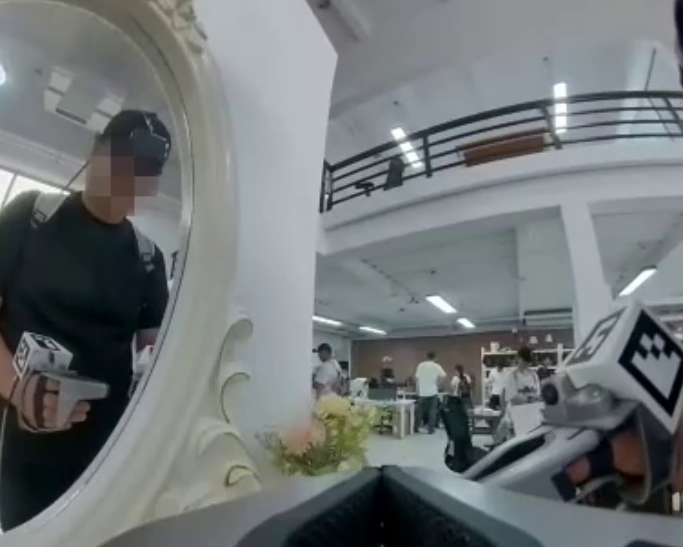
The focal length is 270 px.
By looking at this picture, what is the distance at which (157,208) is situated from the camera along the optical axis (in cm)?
28.4

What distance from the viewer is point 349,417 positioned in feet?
1.100

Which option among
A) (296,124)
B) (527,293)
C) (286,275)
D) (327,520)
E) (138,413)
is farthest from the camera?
(527,293)

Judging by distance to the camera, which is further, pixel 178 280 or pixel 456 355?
pixel 456 355

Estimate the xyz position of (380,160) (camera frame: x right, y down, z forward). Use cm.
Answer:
(45.5, -141.4, 340.4)

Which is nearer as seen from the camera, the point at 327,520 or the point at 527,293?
the point at 327,520

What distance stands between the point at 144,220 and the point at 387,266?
144.40 inches

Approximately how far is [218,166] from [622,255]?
167.27 inches

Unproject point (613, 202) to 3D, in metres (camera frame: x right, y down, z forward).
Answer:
(2.078, -0.705, 1.590)

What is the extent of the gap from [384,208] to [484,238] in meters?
1.199

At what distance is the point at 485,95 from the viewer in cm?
311.3

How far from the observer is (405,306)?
441.7cm

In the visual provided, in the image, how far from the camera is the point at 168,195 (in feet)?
0.967

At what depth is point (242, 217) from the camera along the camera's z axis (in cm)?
37.3

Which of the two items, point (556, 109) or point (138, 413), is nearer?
point (138, 413)

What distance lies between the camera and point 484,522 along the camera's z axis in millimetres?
46

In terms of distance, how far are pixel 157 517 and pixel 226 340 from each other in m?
0.190

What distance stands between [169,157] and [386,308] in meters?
4.319

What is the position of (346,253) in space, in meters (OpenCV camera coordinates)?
(0.049, -0.230, 3.171)

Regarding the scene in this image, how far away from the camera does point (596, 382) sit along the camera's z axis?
0.375ft

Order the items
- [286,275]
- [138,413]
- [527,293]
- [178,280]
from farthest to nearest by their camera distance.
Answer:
1. [527,293]
2. [286,275]
3. [178,280]
4. [138,413]

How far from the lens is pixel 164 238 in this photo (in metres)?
0.282

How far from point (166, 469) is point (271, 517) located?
21.8cm
